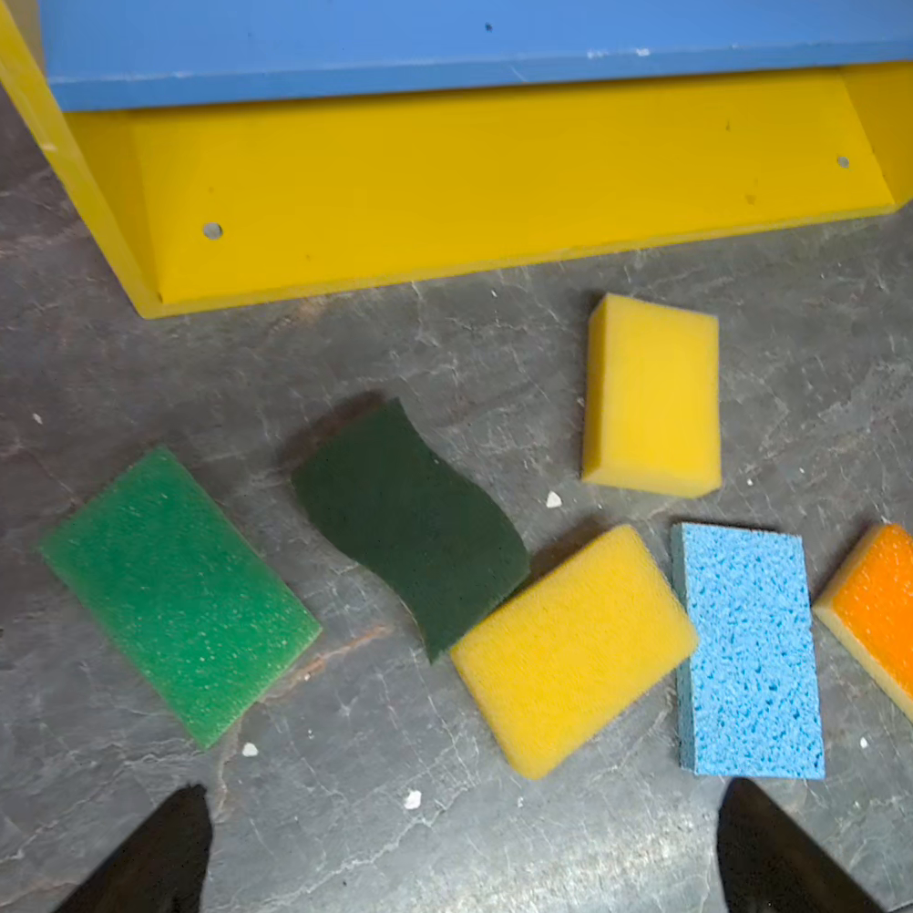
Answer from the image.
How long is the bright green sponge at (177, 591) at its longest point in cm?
Looks like 11.2 cm.
